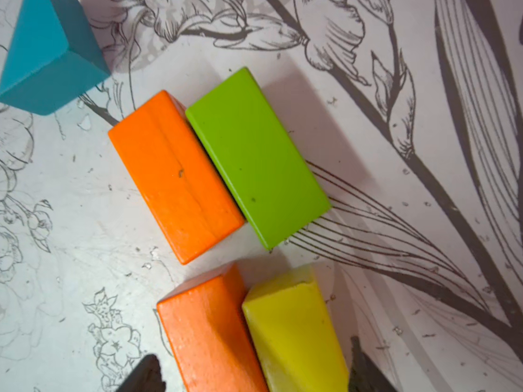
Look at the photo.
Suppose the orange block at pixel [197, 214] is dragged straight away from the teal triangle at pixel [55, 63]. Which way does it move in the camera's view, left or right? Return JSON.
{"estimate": "right"}
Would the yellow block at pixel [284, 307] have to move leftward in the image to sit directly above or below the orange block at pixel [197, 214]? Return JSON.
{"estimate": "yes"}
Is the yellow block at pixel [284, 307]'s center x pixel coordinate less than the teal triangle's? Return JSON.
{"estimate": "no"}
